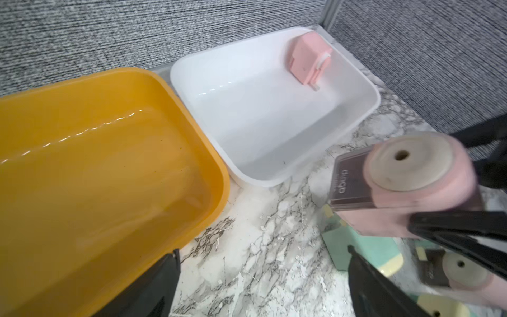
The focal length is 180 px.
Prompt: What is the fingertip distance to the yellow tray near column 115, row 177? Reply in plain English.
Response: Around 25.1 centimetres to the yellow tray near column 115, row 177.

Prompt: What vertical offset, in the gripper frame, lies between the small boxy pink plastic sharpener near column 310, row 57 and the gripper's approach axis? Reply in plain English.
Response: About 10.3 centimetres up.

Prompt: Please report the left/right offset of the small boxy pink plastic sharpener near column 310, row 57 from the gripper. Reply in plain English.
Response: Best guess: 10.7 centimetres to the right.

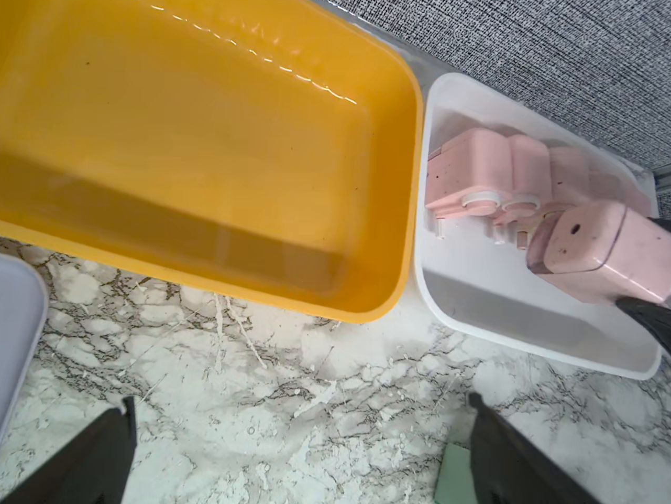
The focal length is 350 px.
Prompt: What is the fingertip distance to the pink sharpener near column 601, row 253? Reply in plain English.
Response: Around 26.3 centimetres to the pink sharpener near column 601, row 253.

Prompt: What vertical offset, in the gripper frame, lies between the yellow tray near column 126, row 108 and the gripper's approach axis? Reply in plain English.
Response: About 3.6 centimetres up.

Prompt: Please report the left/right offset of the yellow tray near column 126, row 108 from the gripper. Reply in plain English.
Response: Best guess: 14.1 centimetres to the left.

